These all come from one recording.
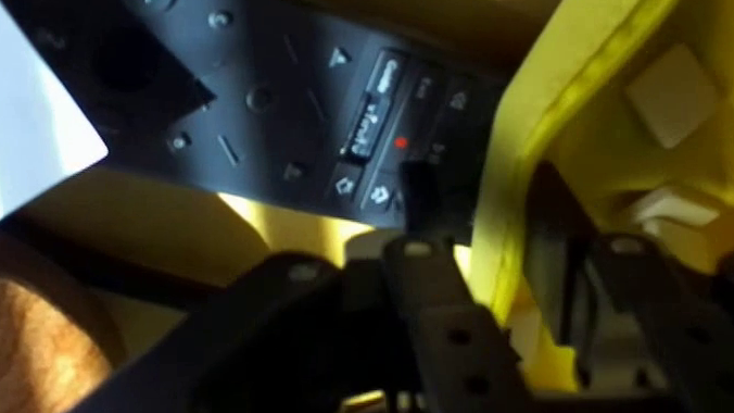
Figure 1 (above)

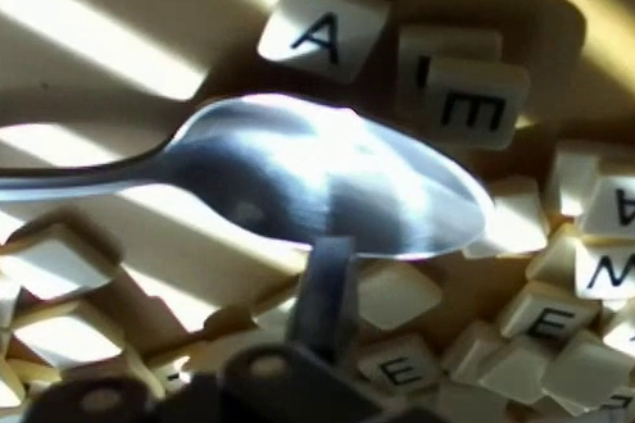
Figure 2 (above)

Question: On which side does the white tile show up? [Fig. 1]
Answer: right

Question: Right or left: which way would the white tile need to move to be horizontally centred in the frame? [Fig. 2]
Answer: right

